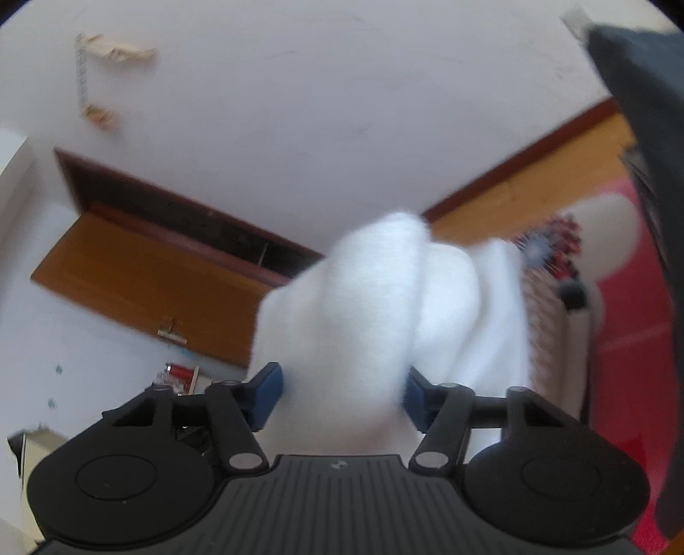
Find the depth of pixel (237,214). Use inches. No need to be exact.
Approximately 63 in

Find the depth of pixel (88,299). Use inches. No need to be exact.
Approximately 62 in

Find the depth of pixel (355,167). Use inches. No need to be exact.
Approximately 45 in

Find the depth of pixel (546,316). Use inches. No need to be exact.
Approximately 7 in

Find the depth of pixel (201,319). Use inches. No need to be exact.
Approximately 75 in

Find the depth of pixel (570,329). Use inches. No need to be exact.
Approximately 8 in

